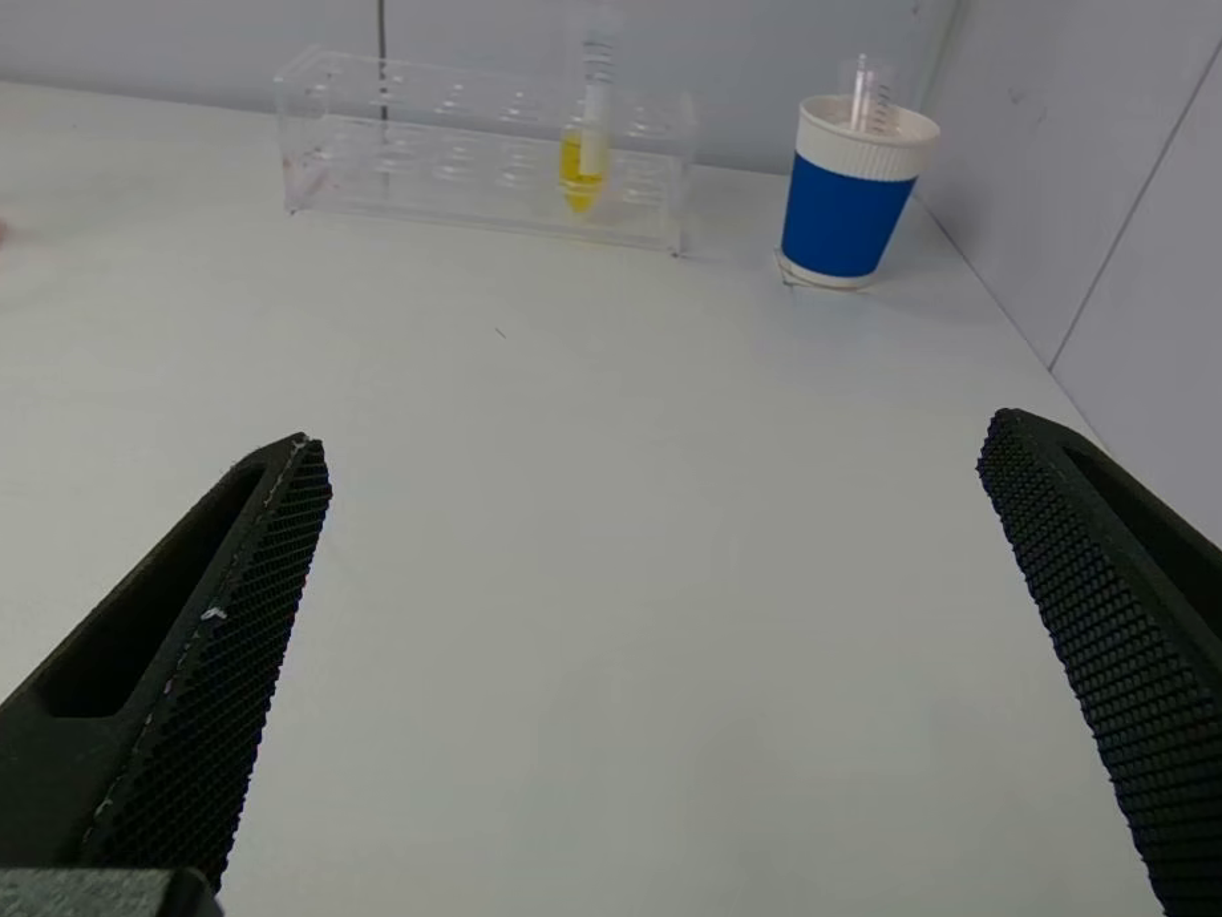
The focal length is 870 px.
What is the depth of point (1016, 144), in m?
0.521
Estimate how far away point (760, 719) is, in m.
0.264
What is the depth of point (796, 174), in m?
0.488
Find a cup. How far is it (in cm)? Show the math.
Pixel: (861, 168)
Opposite edges: (845, 288), (868, 130)
Apparent size = sqrt((868 - 845)^2 + (288 - 130)^2) = 160 px
Physical size: about 9.0 cm
Distance from the camera = focal length * physical size / apparent size = 870 * 9.0 / 160 = 48.9 cm
